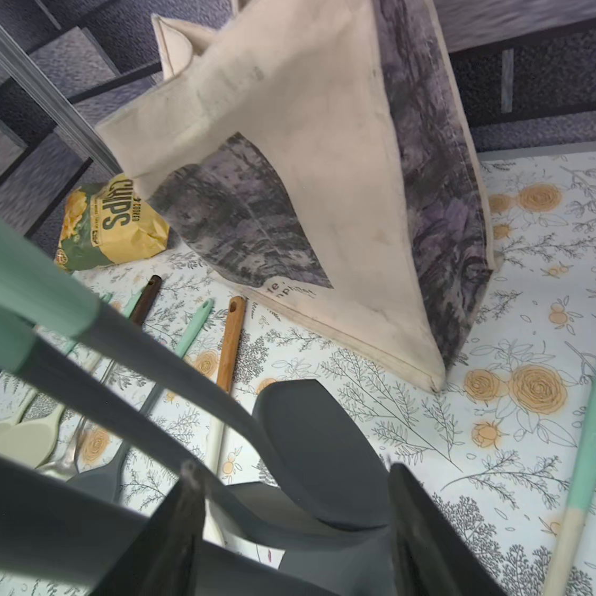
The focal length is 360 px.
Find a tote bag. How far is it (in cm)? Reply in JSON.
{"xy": [298, 151], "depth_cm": 23.8}
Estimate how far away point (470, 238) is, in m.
0.34
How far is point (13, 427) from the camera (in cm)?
54.2
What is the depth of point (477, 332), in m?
0.34
